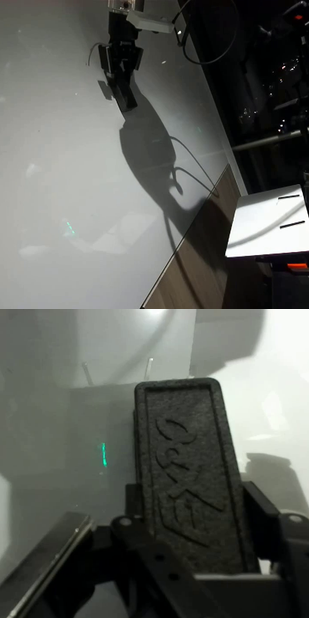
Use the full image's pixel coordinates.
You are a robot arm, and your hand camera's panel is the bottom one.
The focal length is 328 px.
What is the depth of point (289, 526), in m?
0.122
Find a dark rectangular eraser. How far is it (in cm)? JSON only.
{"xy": [184, 443], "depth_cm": 17.2}
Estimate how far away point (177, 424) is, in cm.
17.9
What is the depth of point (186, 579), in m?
0.086
